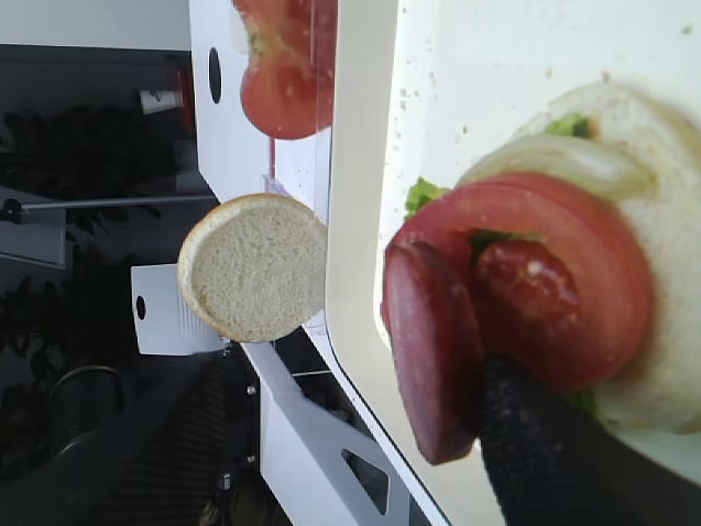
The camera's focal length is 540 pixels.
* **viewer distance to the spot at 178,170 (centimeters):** 325.0
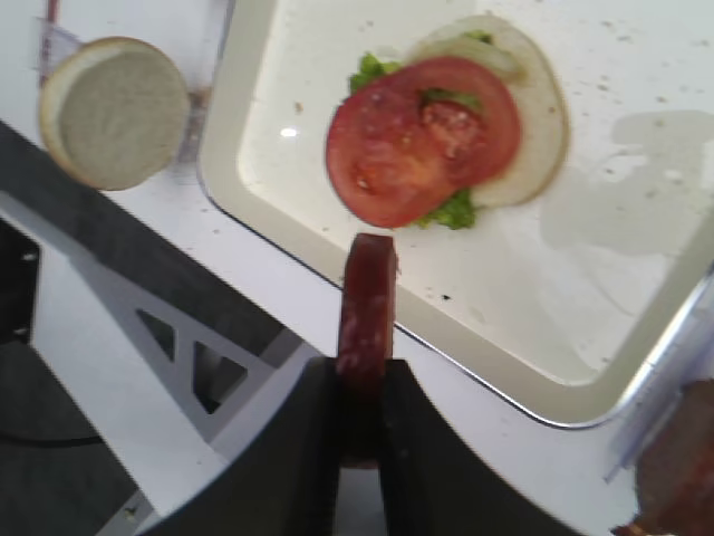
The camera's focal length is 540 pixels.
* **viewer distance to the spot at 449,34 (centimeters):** 24.8
